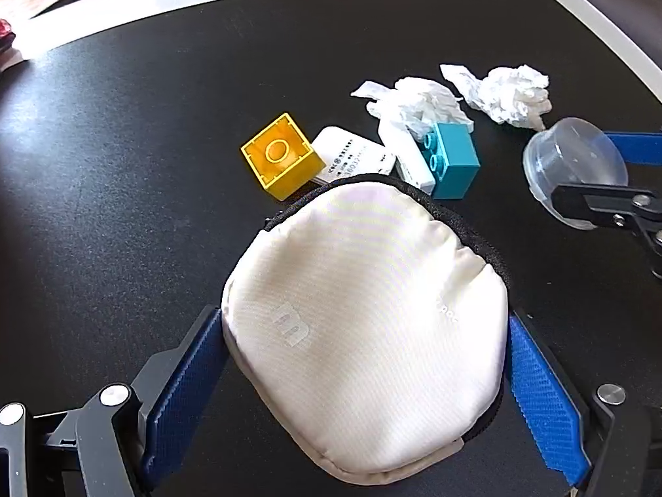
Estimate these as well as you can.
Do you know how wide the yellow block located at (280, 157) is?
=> About 32mm, judging by the image.
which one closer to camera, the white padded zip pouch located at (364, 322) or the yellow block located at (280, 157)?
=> The white padded zip pouch is nearer.
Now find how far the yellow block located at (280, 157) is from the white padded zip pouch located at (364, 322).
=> About 119mm apart.
